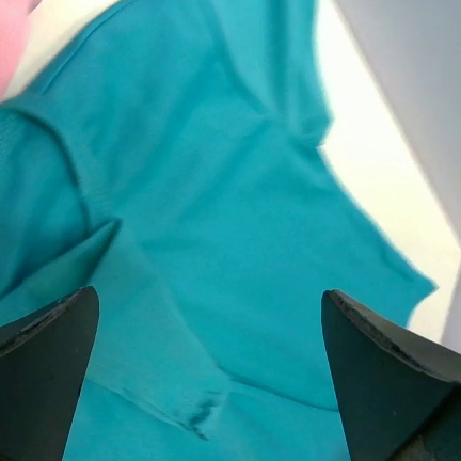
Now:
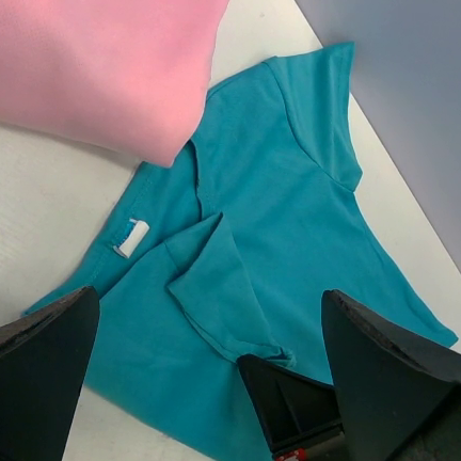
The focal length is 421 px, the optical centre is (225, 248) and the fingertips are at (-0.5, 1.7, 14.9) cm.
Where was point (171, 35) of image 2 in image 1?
out of view
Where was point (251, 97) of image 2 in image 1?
[159, 32]
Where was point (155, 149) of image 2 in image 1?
out of view
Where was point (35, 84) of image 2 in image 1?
out of view
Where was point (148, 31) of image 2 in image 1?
out of view
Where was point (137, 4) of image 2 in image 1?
out of view
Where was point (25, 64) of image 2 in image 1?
out of view
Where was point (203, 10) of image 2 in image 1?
out of view
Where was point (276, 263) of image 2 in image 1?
[212, 259]
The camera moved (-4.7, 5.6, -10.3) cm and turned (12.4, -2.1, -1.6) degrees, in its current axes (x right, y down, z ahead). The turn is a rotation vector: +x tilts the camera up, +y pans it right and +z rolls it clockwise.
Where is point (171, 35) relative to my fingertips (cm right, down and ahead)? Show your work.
Match in image 1: out of view, so can't triangulate
Depth ≈ 23.7 cm
Right of the camera = (x - centre x) * depth / focal length = (171 - 225) * 23.7 / 421 = -3.0 cm
Down from the camera = (y - centre y) * depth / focal length = (35 - 248) * 23.7 / 421 = -12.0 cm
From the fingertips = (right, down, depth) - fingertips = (-3.0, -12.0, 23.7) - (-0.5, 1.7, 14.9) = (-2.5, -13.7, 8.8) cm
Would closing now pinch that exact spot? no
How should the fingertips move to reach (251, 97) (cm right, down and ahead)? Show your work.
Match in image 1: (159, 32)
Lens distortion: small
With the camera's turn undone = (159, 32) rotated by (-12.4, 2.1, 1.6) degrees = (184, 136)
Shift in x = 184 - 251 = -67 px
Pixels from centre = 184 - 225 = -41 px
Depth = (focal length * move right - pixels from centre * move ahead) / shift = (421 * (-4.7) - (-41) * (-10.3)) / (-67) = (-1978.7 - 422.3) / (-67) = -2401 / (-67) = 35.8 cm
Right of the camera = (x - centre x) * depth / focal length = (251 - 225) * 35.8 / 421 = 2.2 cm
Down from the camera = (y - centre y) * depth / focal length = (97 - 248) * 35.8 / 421 = -12.8 cm
From the fingertips = (right, down, depth) - fingertips = (2.2, -12.8, 35.8) - (-0.5, 1.7, 14.9) = (2.7, -14.5, 20.9) cm
Would closing now pinch that exact spot? no
